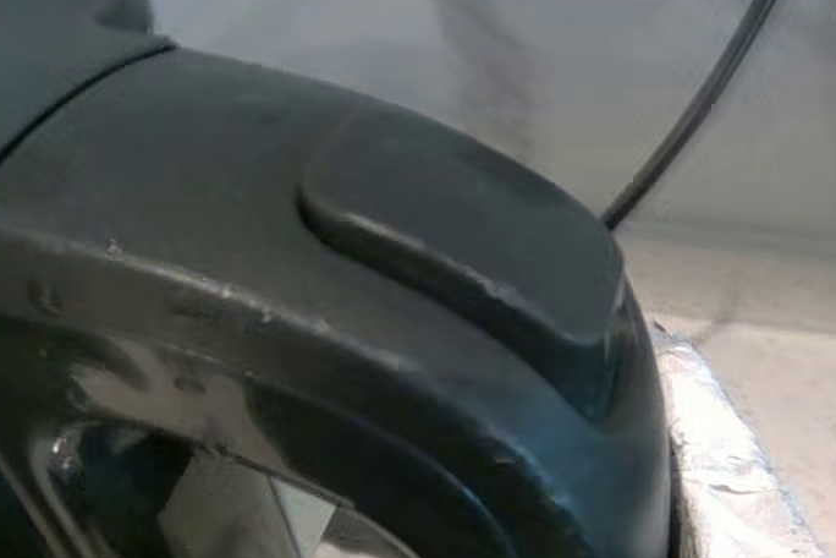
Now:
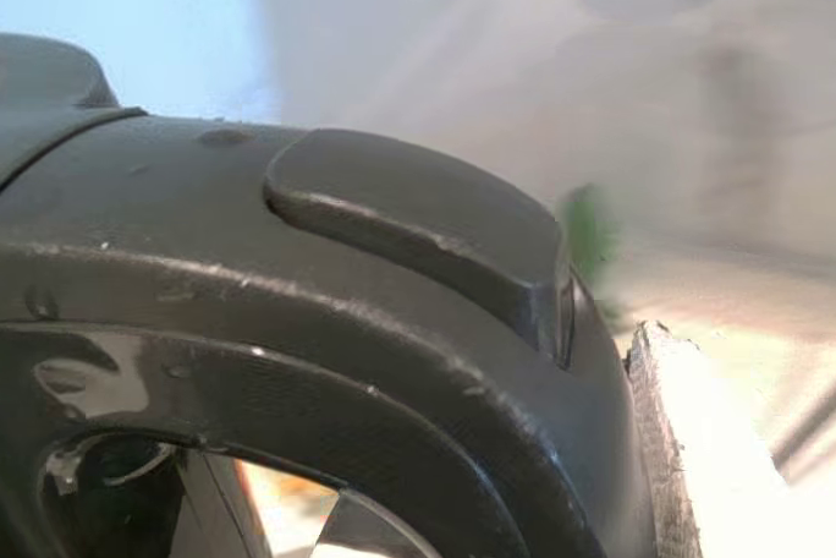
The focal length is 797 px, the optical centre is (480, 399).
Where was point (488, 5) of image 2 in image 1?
out of view
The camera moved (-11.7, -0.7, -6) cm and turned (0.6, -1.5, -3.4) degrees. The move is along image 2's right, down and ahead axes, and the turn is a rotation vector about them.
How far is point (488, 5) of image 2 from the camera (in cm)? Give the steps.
Same point in image 1: out of view, so can't triangulate
Depth: about 37.5 cm
